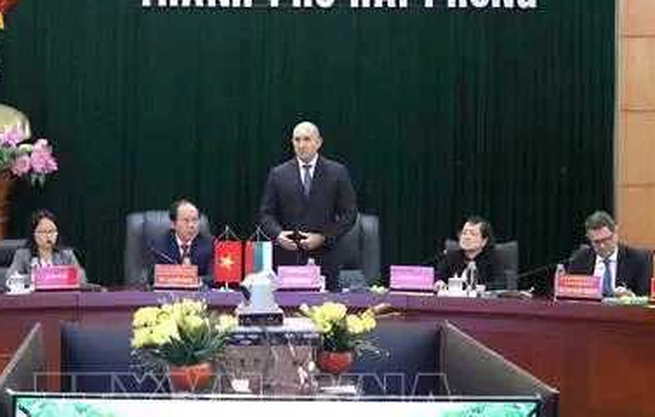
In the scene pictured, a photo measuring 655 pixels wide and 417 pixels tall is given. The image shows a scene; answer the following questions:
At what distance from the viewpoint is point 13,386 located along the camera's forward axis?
3.87 metres

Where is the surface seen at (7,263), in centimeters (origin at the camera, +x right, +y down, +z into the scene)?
(-182, 31, 821)

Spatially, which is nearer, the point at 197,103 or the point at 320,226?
the point at 320,226

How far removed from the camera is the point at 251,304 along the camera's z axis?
540 centimetres

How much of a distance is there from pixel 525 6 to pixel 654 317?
3714 mm

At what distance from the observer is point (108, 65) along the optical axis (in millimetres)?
10089

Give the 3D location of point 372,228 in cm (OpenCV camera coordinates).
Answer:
(26, 12, 858)

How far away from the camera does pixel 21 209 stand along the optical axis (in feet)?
32.9

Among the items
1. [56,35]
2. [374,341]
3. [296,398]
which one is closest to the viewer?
[296,398]

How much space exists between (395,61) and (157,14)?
1701 millimetres

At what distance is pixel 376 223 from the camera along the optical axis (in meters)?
8.64

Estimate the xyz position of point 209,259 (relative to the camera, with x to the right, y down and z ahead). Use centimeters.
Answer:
(-66, 29, 810)

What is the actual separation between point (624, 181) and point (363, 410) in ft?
24.3

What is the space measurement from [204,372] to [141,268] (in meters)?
3.90

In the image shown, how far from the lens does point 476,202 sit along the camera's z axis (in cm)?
1037

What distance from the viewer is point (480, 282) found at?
787cm

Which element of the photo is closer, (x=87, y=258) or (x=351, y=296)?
(x=351, y=296)

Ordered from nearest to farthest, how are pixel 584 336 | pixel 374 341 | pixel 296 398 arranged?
pixel 296 398
pixel 374 341
pixel 584 336

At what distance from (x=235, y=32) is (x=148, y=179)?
47.3 inches

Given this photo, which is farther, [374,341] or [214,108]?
[214,108]

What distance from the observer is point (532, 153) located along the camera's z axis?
1039 cm

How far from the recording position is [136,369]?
5058 mm

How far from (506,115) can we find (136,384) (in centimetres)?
580
